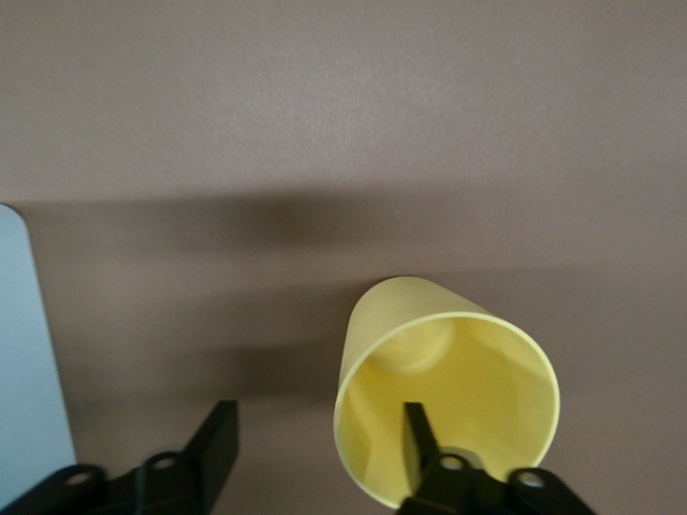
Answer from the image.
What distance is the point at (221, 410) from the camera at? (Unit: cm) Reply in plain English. The camera is separated from the point at (221, 410) by 14.8 cm.
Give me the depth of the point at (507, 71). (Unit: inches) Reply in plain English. Seen from the camera, the point at (507, 71) lies at a depth of 7.6 in.
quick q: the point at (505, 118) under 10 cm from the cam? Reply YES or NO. NO
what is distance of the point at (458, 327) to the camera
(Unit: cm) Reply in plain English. From where the picture was taken, the point at (458, 327) is about 21.3 cm away.
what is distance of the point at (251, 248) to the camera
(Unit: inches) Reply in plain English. From the lens, the point at (251, 248) is about 8.0 in away.
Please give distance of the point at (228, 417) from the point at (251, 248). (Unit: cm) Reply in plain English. The distance from the point at (228, 417) to the point at (251, 248) is 8.4 cm.
